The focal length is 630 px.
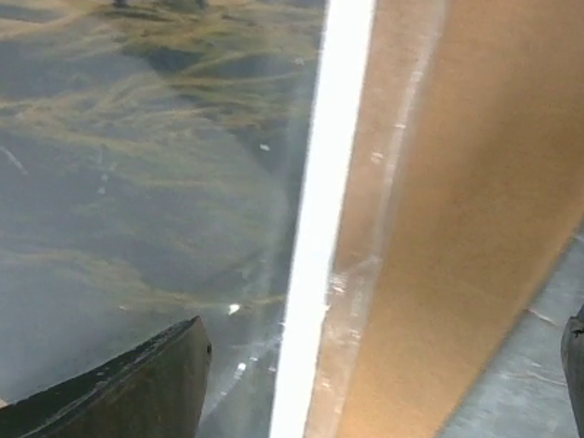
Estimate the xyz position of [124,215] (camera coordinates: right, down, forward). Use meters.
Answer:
(-0.054, -0.001, 0.220)

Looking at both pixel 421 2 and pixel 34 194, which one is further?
pixel 34 194

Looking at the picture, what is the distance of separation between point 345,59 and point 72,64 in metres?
0.10

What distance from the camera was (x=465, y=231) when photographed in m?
0.15

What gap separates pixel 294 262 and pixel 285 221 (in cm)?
1.2

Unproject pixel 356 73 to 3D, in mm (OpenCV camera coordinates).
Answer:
(16, -35, 156)

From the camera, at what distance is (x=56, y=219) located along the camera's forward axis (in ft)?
0.79

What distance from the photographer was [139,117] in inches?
7.98

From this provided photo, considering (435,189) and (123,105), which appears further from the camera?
(123,105)

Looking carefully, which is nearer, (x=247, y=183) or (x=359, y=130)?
(x=359, y=130)

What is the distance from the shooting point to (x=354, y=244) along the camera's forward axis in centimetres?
17.0

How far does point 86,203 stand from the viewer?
0.23 m

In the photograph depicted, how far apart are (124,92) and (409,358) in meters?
0.12

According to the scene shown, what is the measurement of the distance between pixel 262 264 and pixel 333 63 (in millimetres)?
64

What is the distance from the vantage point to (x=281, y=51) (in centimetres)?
16.7

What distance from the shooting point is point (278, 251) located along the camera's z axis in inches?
7.33

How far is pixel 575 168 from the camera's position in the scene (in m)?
0.13
